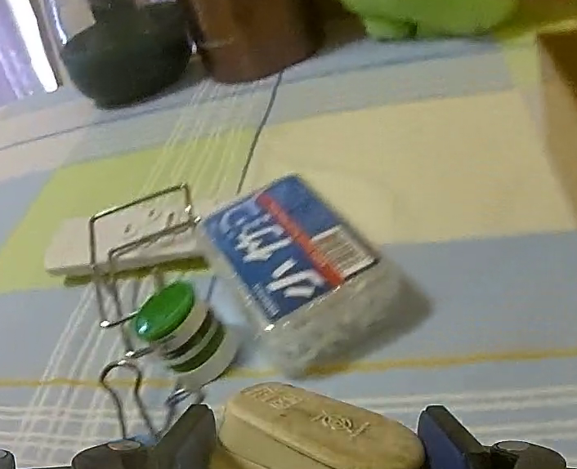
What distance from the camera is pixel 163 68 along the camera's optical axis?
0.521m

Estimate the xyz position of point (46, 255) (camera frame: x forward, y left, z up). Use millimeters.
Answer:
(329, 138, -10)

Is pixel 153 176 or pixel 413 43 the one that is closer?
pixel 153 176

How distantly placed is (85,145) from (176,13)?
0.468 ft

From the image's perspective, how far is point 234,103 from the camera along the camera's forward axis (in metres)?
0.462

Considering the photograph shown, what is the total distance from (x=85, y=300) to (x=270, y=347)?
0.136 metres

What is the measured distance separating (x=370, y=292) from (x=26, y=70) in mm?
1556

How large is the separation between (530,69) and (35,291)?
1.124 ft

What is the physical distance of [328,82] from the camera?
44.5 centimetres

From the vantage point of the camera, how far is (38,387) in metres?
0.267

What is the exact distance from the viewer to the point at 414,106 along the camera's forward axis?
1.237 ft

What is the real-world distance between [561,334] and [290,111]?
0.268 m

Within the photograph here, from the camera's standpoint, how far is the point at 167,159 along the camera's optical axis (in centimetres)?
41.9

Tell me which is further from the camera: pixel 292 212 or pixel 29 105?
pixel 29 105

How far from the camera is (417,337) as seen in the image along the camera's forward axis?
0.227 m

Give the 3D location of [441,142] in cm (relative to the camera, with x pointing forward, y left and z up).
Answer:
(33.6, -8.6, 5.2)

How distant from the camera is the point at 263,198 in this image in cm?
26.9

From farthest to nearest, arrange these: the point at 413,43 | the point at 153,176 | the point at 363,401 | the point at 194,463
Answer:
the point at 413,43, the point at 153,176, the point at 363,401, the point at 194,463

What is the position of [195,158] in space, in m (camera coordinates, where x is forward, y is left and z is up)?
(0.407, 0.062, 0.051)

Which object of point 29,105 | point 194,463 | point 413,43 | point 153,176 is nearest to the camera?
point 194,463

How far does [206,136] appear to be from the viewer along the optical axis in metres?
0.430

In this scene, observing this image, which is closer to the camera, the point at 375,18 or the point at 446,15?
the point at 446,15
